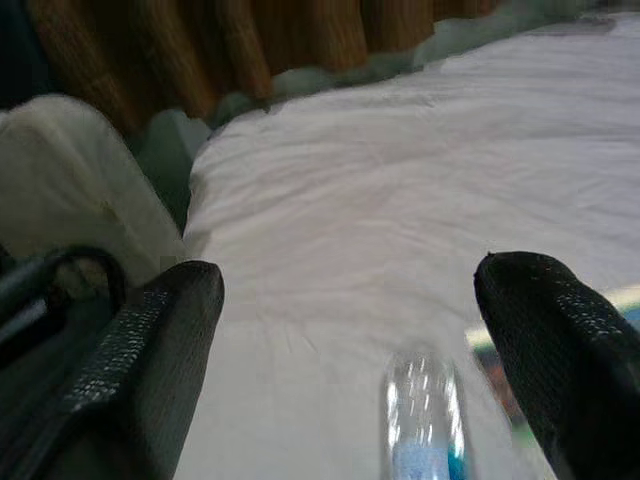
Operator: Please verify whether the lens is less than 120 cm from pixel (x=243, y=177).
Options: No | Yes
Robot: Yes
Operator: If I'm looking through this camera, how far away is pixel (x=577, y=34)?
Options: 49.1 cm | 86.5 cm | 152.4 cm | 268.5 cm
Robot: 86.5 cm
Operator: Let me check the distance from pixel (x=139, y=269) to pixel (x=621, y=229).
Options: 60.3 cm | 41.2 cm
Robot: 60.3 cm
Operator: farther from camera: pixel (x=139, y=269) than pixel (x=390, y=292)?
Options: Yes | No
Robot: Yes
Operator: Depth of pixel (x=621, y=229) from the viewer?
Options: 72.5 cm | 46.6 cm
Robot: 46.6 cm
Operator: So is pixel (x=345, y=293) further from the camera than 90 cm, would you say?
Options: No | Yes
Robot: No
